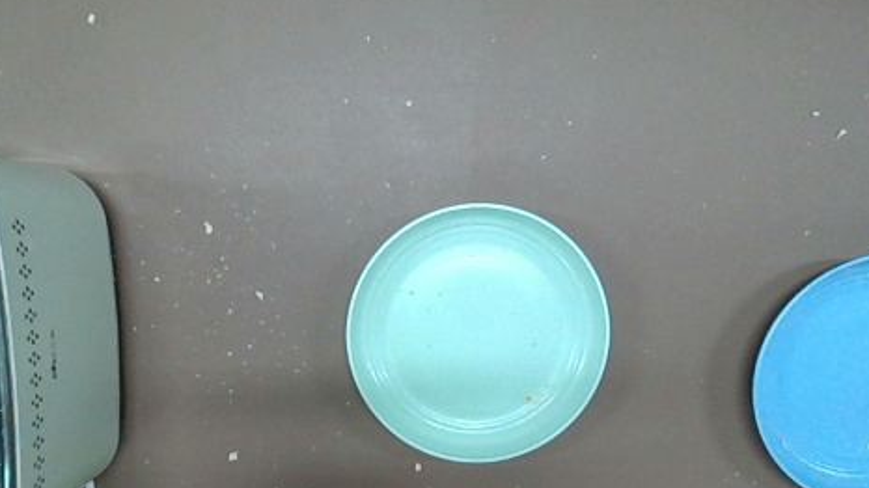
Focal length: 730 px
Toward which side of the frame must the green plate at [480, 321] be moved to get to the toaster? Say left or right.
left
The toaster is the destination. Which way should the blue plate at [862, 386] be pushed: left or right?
left
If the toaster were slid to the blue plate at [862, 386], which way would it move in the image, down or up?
down
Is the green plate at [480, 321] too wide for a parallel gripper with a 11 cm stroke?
Yes.
